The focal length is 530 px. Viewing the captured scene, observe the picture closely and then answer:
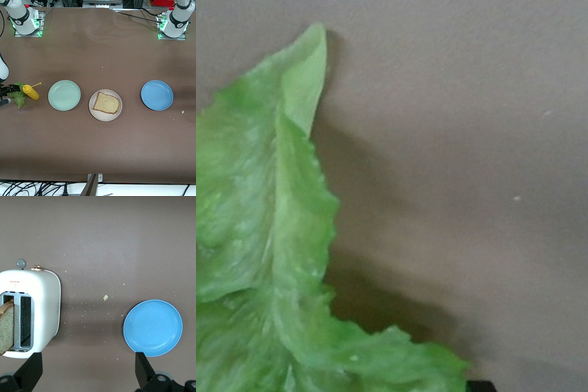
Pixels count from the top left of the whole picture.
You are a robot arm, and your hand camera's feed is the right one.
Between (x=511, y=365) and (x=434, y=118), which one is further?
(x=511, y=365)

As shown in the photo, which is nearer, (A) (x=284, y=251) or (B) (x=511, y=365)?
(A) (x=284, y=251)

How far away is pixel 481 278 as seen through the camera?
0.534ft

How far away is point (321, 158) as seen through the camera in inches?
6.18

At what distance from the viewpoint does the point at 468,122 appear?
148 millimetres

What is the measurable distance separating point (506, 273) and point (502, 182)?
0.093ft

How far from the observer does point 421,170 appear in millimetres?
154

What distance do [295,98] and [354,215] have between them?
0.040 meters

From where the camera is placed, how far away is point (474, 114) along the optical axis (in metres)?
0.147

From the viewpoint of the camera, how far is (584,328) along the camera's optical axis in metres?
0.164

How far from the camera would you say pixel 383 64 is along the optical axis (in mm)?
146

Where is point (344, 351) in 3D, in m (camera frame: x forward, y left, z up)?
(0.147, 0.013, -0.043)

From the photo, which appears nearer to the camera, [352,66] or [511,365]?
[352,66]

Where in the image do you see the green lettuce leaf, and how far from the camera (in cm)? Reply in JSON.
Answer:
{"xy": [274, 363], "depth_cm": 17.0}

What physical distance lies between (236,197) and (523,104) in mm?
85

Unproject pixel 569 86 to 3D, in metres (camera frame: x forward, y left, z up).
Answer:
(0.142, -0.046, 0.028)

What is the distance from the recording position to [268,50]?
0.148m

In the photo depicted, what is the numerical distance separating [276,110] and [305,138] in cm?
1.3
